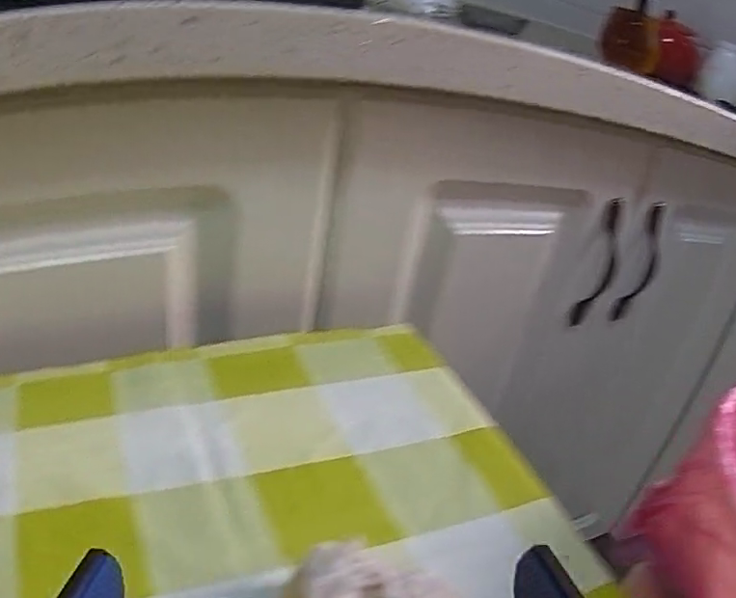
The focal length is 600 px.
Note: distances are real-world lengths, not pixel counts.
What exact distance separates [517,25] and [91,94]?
78.3cm

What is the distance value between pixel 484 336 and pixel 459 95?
8.46 inches

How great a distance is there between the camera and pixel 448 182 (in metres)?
0.409

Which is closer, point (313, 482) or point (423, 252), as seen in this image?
point (313, 482)

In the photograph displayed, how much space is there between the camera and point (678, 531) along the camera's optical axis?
24.7 centimetres

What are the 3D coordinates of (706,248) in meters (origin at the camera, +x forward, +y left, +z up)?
(0.597, -0.382, 0.072)

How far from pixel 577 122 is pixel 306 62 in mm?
230

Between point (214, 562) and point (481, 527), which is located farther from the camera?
point (481, 527)

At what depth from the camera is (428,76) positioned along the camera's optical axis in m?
0.324

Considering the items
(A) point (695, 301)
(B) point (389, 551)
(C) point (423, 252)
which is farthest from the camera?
(A) point (695, 301)

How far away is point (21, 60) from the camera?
8.86 inches

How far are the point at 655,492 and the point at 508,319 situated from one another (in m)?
0.218

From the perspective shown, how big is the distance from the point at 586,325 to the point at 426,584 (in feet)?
1.373

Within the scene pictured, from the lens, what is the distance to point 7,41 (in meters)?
0.217

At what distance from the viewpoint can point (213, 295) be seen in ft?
1.223

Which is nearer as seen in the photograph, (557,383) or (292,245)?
(292,245)

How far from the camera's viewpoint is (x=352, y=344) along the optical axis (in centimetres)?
38.2

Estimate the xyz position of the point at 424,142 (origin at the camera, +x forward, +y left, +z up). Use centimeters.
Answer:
(38.1, -3.8, 10.3)

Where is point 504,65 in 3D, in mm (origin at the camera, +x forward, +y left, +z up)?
(339, -84, 145)

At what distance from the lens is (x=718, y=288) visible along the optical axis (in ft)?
2.148

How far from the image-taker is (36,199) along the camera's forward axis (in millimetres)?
286

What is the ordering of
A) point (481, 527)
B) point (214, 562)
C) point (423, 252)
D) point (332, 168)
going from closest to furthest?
point (214, 562) → point (481, 527) → point (332, 168) → point (423, 252)

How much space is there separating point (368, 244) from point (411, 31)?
0.151m
